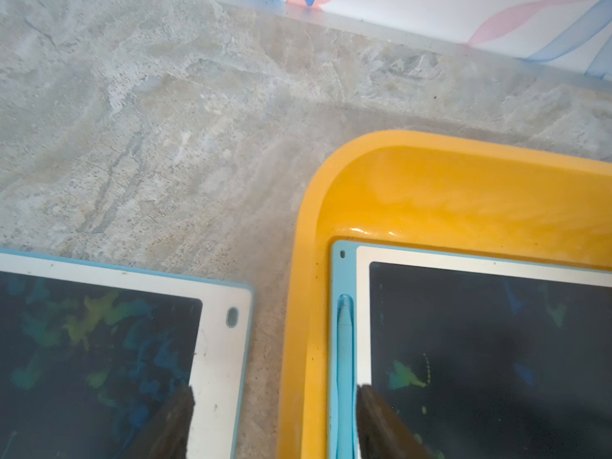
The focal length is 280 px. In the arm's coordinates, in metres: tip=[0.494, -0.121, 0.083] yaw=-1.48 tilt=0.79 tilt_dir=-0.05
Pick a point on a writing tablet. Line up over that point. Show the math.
Writing tablet: at (518, 359)
Where the gripper would land: (260, 370)
Error right in the picture ≈ 0.162 m
Error up in the picture ≈ 0.004 m
Picture right, in the arm's axes = (cos(yaw), sin(yaw)) = (cos(-1.48), sin(-1.48)) = (0.091, -0.996)
Picture up, in the arm's axes = (-sin(yaw), cos(yaw)) = (0.996, 0.091)
Move = error right · picture right + error up · picture up = 0.162 · (0.091, -0.996) + 0.004 · (0.996, 0.091) = (0.019, -0.161) m
New position = tip + move = (0.494, -0.121) + (0.019, -0.161) = (0.513, -0.282) m
Length of the move = √(0.019² + (-0.161)²) = 0.162 m
Lined up before moving (within 0.02 m)? 0.162 ≥ 0.02, so no
